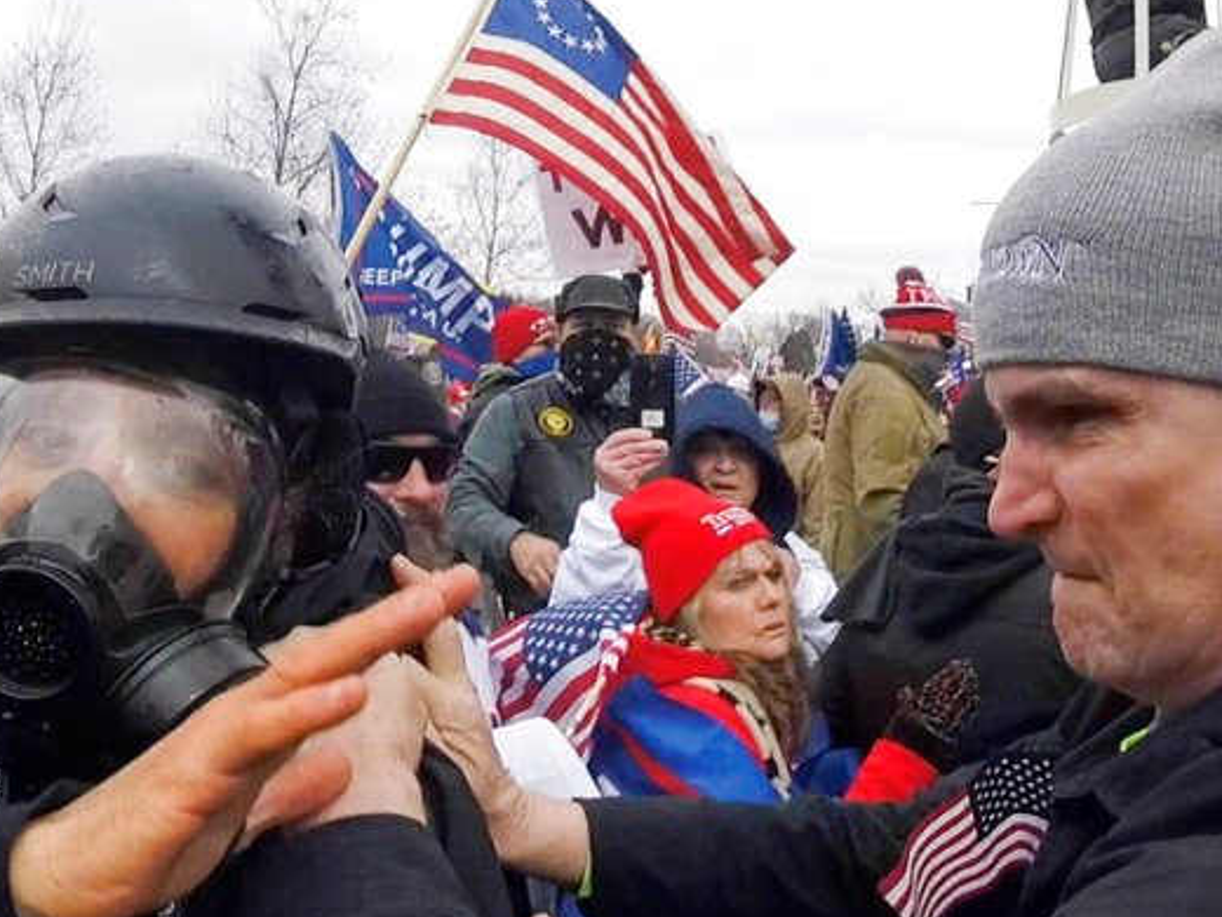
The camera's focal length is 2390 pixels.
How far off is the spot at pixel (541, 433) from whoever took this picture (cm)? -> The camera is 386.3 cm from the spot at pixel (541, 433).
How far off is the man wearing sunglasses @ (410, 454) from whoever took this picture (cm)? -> The camera is 299.4 cm from the man wearing sunglasses @ (410, 454).
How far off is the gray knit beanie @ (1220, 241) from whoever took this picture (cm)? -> The camera is 130.3 cm from the gray knit beanie @ (1220, 241).
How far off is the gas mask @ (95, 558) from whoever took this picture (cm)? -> The camera is 125.4 cm from the gas mask @ (95, 558).
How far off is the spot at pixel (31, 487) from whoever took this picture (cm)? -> The camera is 128.5 cm from the spot at pixel (31, 487).
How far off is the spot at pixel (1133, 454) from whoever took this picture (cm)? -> The camera is 132.9 cm from the spot at pixel (1133, 454).
